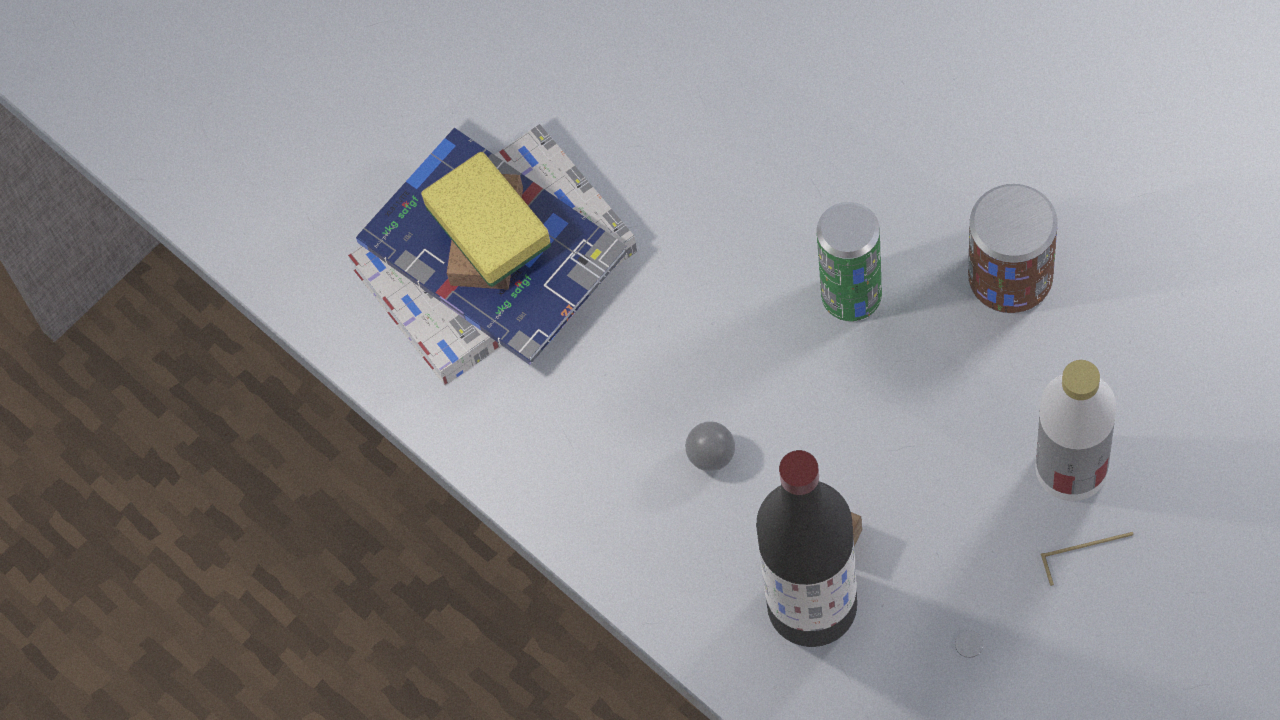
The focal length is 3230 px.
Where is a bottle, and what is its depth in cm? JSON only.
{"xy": [807, 555], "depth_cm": 251.8}
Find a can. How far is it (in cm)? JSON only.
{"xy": [849, 261], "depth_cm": 270.4}
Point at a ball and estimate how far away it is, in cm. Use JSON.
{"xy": [710, 446], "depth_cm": 273.5}
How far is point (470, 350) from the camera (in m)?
2.80
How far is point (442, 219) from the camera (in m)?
2.78
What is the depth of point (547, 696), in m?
3.62
